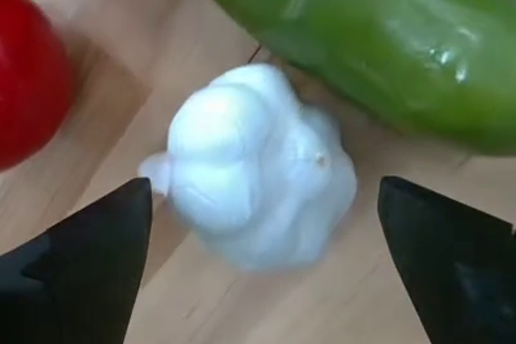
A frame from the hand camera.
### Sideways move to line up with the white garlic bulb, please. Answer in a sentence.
I need to move sideways to line up with the white garlic bulb, and the move is 0.3 centimetres to the left.

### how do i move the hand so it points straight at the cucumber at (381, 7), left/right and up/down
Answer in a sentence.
Lining up the fingers on the cucumber means moving them 2.8 centimetres to the right and 4.6 centimetres up.

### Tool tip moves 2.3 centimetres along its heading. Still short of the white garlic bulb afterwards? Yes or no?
No

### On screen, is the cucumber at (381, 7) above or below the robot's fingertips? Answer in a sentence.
In the photo, the cucumber at (381, 7) is above the robot's fingertips.

